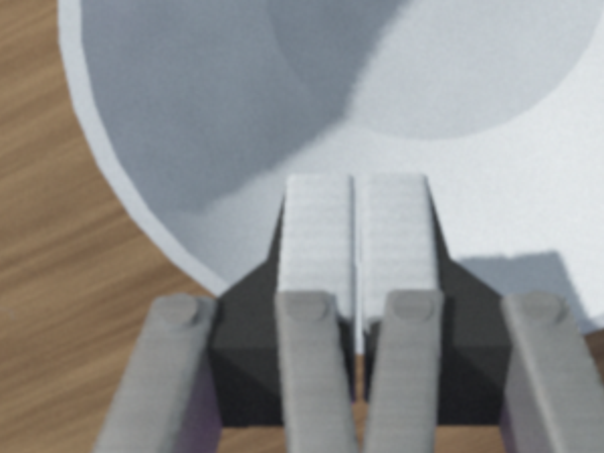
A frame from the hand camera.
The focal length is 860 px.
<question>I'd like the distance from the camera to point (518,261). No need to be exact.</question>
<answer>0.16 meters.</answer>
<question>Can you tell me whether point (104,197) or point (433,39) is closer to the camera?</question>
<answer>Point (433,39).</answer>
<question>Point (518,261) to point (354,140), how far? No need to be exact.</question>
<answer>0.04 meters.</answer>
